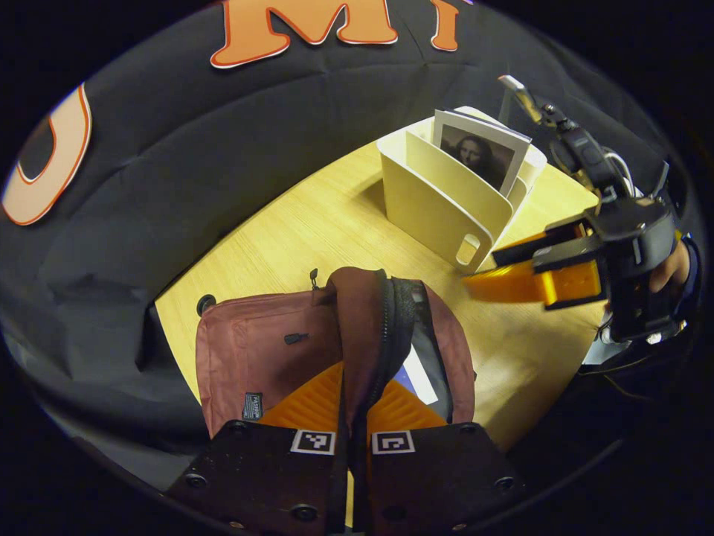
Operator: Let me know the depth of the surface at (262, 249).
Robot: 48.0 centimetres.
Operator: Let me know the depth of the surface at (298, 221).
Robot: 50.4 centimetres.
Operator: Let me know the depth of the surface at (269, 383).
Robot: 28.0 centimetres.
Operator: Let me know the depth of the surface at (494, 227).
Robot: 36.7 centimetres.
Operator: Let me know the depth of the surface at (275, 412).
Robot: 8.0 centimetres.
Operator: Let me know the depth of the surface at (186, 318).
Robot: 42.3 centimetres.
